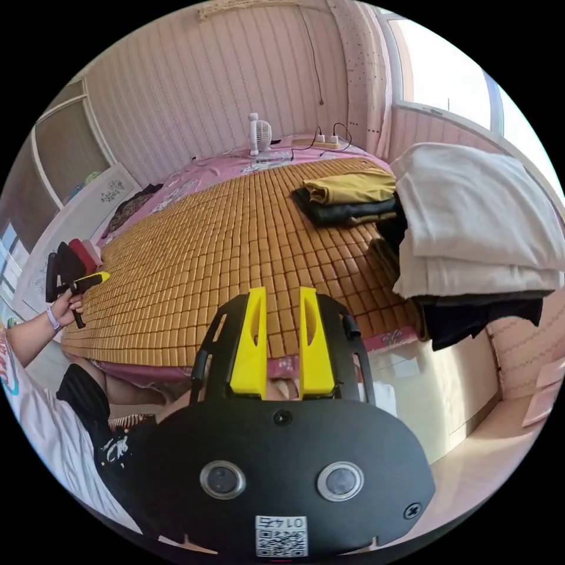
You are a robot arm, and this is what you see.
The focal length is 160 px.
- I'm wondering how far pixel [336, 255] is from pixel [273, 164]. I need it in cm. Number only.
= 65.1
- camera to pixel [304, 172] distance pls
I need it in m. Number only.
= 0.535
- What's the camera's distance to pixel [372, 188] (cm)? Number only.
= 32.8
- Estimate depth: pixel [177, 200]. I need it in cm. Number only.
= 65.5
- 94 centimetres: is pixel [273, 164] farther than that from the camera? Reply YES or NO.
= NO.
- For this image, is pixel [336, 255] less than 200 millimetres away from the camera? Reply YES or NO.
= NO.
